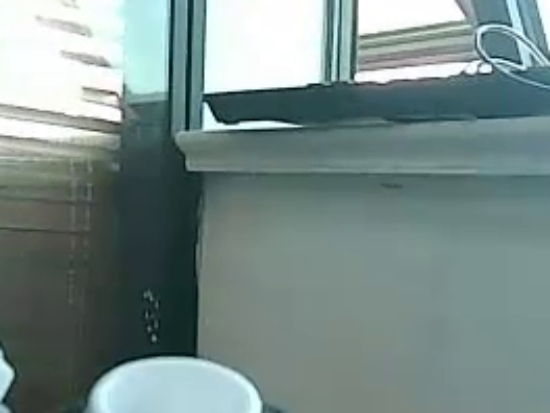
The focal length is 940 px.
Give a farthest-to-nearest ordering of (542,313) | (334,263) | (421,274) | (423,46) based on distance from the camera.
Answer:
1. (423,46)
2. (334,263)
3. (421,274)
4. (542,313)

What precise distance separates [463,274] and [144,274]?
0.284 meters

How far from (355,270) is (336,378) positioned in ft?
0.257

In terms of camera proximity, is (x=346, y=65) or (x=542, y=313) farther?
(x=346, y=65)

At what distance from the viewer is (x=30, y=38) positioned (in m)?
0.702

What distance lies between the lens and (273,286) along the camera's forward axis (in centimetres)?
69.5

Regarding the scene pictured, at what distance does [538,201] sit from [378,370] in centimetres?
16.3

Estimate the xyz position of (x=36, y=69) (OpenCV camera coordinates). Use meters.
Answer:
(-0.181, -0.103, 0.707)

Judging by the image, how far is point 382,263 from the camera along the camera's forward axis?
611 mm

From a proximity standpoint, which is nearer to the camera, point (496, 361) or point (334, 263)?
point (496, 361)

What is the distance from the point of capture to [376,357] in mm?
618

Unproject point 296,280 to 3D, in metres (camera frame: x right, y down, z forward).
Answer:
(0.016, 0.053, 0.674)

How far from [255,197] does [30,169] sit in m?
0.172

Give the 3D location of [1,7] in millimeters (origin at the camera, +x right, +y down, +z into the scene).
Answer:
(-201, -146, 687)

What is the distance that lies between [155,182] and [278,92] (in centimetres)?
17.1

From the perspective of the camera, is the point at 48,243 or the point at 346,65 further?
the point at 346,65

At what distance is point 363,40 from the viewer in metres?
1.320

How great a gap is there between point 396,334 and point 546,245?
12.4cm

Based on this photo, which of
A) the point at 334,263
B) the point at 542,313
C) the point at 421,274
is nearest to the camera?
the point at 542,313

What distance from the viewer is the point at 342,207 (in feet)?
2.095

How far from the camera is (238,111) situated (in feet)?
2.122

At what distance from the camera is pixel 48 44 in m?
0.712

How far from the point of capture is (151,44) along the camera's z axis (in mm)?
748
